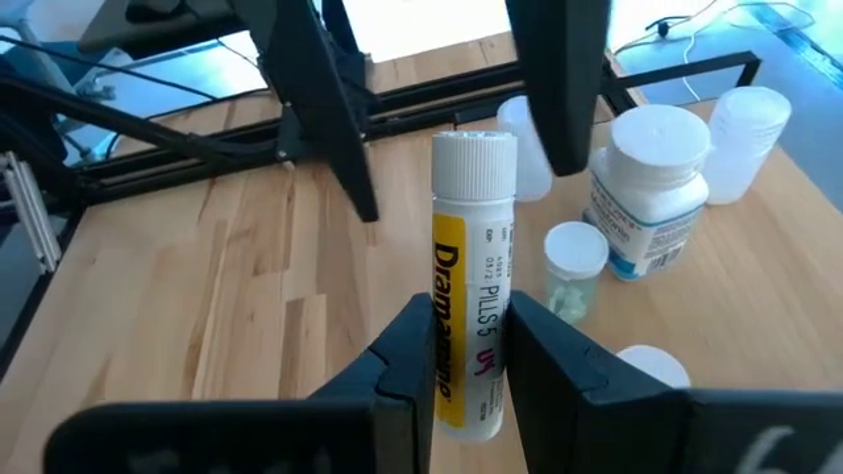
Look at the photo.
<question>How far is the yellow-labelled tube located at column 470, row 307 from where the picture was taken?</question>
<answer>approximately 9.3 cm</answer>
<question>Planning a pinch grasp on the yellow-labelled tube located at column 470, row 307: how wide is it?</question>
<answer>approximately 1.7 cm</answer>
